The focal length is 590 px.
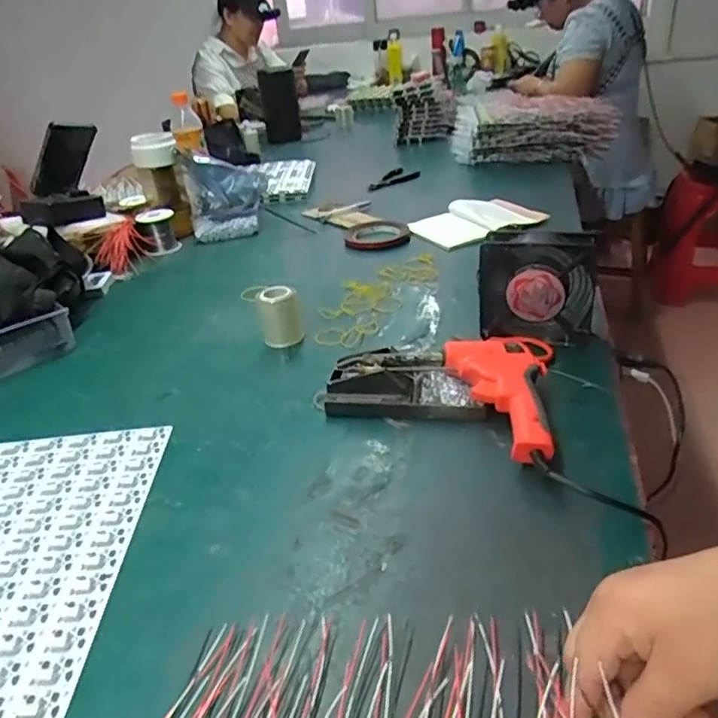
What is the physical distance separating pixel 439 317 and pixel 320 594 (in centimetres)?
41.8

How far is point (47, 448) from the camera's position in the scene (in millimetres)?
598

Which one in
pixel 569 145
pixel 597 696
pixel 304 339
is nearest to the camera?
pixel 597 696

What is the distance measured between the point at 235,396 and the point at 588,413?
14.17 inches

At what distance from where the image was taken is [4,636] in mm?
411

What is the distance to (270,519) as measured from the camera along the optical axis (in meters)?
0.478

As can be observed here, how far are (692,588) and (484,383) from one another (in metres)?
0.288

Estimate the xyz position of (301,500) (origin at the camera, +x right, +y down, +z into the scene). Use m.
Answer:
(-0.048, 0.119, 0.496)

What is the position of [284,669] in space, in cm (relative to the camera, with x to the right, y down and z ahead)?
(-4.7, 19.4, 36.8)

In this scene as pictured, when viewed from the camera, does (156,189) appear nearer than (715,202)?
Yes

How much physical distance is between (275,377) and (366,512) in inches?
9.68

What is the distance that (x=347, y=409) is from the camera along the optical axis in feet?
1.939

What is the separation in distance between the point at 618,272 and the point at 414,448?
6.406 ft

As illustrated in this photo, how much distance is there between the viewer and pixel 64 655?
1.296ft

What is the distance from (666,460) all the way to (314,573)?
0.496 metres

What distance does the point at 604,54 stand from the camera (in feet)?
6.195

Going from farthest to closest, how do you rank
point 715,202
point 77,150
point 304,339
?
point 715,202
point 77,150
point 304,339

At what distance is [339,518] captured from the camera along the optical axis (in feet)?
1.553

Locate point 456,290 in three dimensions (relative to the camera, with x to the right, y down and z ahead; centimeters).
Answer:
(13.1, -9.2, 79.5)

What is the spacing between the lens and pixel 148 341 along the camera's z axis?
2.557ft

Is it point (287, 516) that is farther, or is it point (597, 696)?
point (287, 516)

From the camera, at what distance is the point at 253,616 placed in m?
0.400

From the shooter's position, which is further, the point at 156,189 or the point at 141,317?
the point at 156,189
